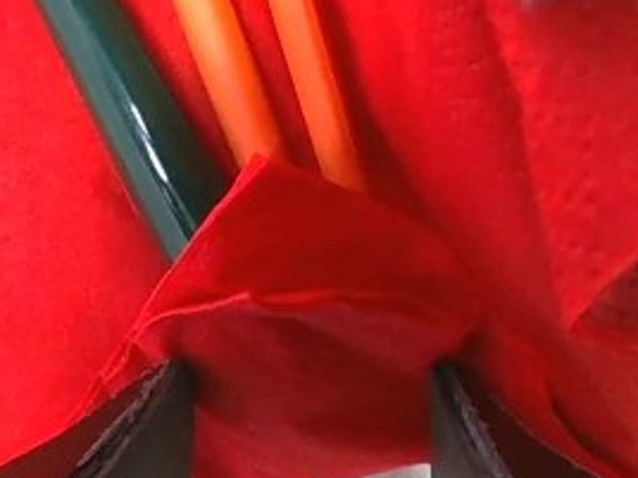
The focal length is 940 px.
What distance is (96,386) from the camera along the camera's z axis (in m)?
0.149

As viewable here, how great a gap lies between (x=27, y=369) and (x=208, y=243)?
4.1 cm

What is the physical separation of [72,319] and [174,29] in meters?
0.049

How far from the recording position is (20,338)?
15.0cm

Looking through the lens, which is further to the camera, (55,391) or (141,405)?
(55,391)

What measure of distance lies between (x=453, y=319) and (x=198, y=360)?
39 mm

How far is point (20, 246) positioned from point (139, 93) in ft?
0.103

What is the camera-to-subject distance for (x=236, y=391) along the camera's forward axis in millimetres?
145

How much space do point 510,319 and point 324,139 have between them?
0.128 ft

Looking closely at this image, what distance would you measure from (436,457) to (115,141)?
6.7cm

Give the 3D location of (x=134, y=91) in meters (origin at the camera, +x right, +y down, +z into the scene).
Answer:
(-0.027, -0.022, 0.141)

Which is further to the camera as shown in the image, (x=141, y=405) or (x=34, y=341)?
(x=34, y=341)

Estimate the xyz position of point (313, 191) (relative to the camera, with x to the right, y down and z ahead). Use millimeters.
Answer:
(-1, -7, 133)

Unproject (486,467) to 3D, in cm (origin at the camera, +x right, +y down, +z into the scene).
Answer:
(1.8, 2.4, 9.8)

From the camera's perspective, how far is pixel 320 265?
13.6 cm

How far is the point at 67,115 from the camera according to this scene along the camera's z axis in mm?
147

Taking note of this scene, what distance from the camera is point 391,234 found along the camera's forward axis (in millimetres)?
136

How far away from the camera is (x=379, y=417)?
0.493 ft

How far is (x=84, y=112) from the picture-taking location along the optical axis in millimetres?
147

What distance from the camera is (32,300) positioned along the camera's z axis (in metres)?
0.149
